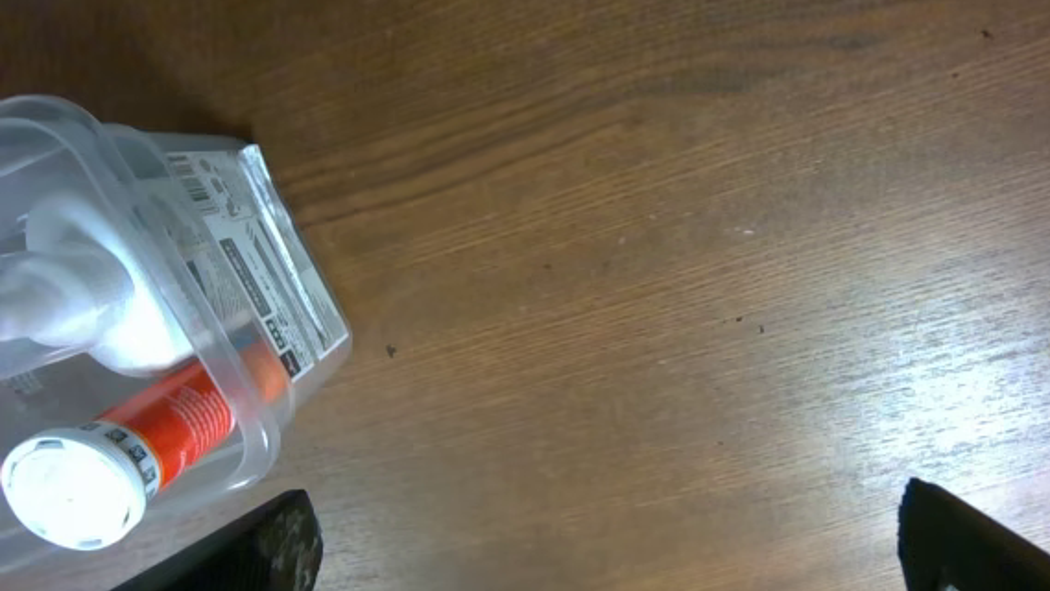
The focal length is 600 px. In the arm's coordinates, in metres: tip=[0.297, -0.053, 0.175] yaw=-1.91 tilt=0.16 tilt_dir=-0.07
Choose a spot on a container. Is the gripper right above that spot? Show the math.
Container: at (161, 281)
Where the gripper would land: (605, 272)
Error right in the picture ≈ -0.132 m
Error up in the picture ≈ 0.017 m
Picture right, in the arm's axes = (cos(yaw), sin(yaw)) = (cos(-1.91), sin(-1.91)) = (-0.333, -0.943)
Picture up, in the arm's axes = (-sin(yaw), cos(yaw)) = (0.943, -0.333)
Move = error right × picture right + error up × picture up = -0.132 × (-0.333, -0.943) + 0.017 × (0.943, -0.333) = (0.060, 0.119) m
New position = tip + move = (0.297, -0.053) + (0.060, 0.119) = (0.357, 0.066) m
Distance to move = √(0.060² + 0.119²) = 0.133 m
Lined up (within 0.02 m)? 0.133 ≥ 0.02, so no
